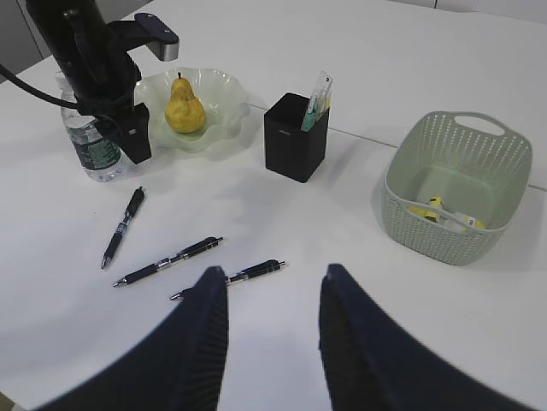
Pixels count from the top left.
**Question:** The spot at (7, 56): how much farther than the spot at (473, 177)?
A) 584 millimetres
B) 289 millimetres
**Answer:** A

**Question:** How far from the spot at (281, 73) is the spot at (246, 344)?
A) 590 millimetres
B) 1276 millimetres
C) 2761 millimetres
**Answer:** A

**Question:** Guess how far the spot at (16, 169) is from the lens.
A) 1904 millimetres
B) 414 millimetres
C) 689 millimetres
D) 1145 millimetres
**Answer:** C

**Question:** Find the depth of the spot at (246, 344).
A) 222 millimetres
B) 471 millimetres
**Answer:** B

